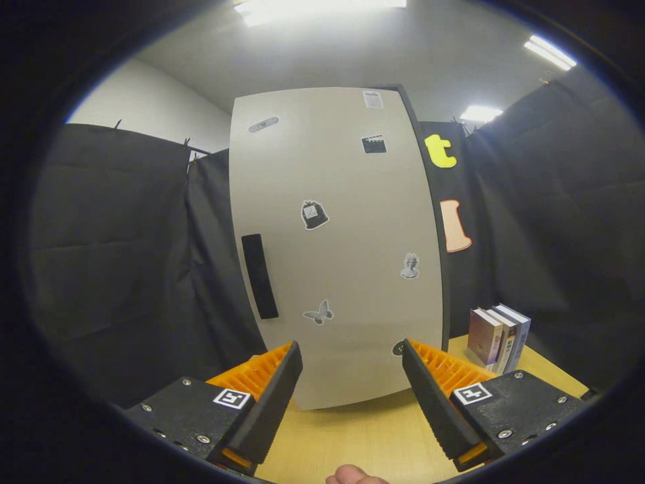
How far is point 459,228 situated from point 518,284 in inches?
18.48

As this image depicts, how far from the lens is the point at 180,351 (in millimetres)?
770

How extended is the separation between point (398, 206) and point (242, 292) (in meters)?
0.95

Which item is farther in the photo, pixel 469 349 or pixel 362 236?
pixel 469 349

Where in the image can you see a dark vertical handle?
(259,275)

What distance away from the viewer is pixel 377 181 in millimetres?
321

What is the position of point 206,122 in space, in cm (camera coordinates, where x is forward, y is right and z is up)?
(151.2, -110.1, 123.6)

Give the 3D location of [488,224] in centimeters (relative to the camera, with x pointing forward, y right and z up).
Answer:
(91.3, 86.2, 12.0)

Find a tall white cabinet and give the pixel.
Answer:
(337,249)

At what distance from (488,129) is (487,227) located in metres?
0.67

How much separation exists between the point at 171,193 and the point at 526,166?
1.83m

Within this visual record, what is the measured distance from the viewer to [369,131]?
320 millimetres

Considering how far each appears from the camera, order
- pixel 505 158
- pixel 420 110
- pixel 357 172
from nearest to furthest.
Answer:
pixel 357 172
pixel 505 158
pixel 420 110

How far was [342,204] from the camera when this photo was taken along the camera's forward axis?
0.32 metres

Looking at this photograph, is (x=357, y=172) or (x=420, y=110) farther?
(x=420, y=110)

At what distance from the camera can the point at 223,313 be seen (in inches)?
39.76

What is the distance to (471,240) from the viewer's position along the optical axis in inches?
36.80

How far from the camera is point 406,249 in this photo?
0.33 metres

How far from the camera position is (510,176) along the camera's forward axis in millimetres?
752

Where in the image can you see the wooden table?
[354, 436]
